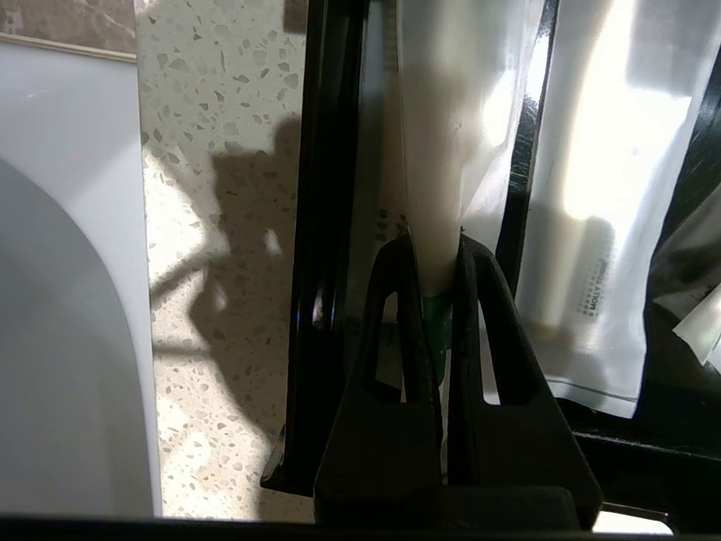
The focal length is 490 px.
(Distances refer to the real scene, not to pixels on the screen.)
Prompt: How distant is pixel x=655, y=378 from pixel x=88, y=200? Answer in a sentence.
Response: Measured point to point, pixel x=88, y=200 and pixel x=655, y=378 are 43 cm apart.

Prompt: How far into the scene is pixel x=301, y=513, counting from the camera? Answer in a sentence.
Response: Pixel x=301, y=513 is at a depth of 22 cm.

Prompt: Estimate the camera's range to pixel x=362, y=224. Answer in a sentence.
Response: In camera coordinates, pixel x=362, y=224 has a depth of 14 cm.

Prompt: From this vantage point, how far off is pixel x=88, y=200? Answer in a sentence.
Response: In camera coordinates, pixel x=88, y=200 has a depth of 43 cm.

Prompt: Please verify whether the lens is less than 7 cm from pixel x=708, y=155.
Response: No.

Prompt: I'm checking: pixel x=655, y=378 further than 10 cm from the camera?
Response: Yes.

